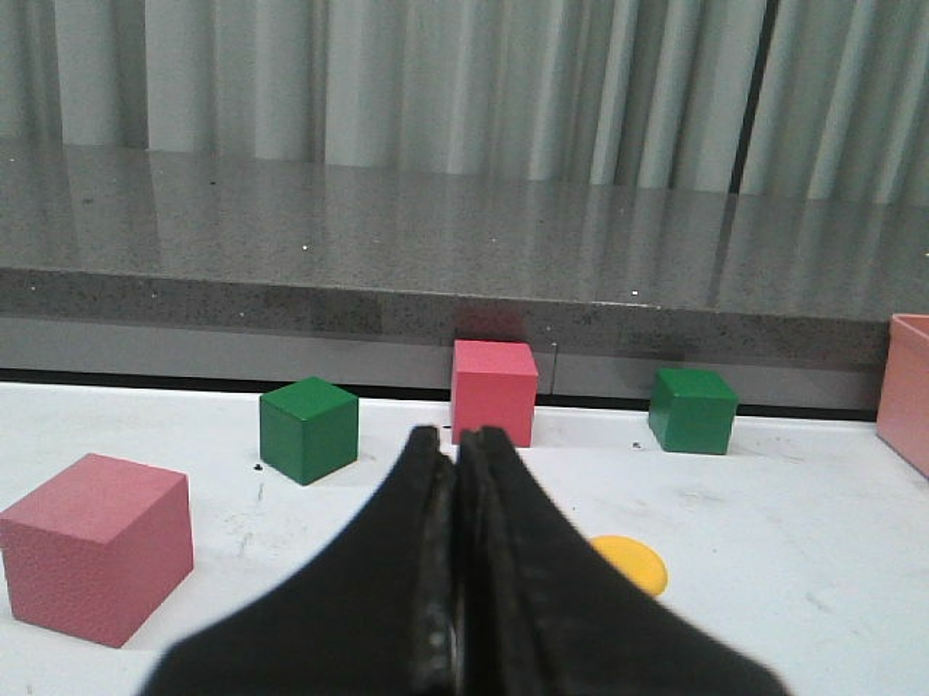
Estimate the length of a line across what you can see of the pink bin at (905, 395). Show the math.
Real size ≈ 10.9 cm
Edge pixels: (902, 315), (902, 456)
Size in pixels = 456 − 315 = 141 px
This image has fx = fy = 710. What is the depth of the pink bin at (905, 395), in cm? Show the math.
Depth = focal length × real size ÷ size in pixels = 710 × 10.9 ÷ 141 = 54.9 cm
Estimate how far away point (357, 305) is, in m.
0.562
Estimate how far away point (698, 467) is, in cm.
52.5
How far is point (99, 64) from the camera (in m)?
1.083
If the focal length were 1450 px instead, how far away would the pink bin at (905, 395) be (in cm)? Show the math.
Depth = focal length × real size ÷ size in pixels = 1450 × 10.9 ÷ 141 = 112.1 cm
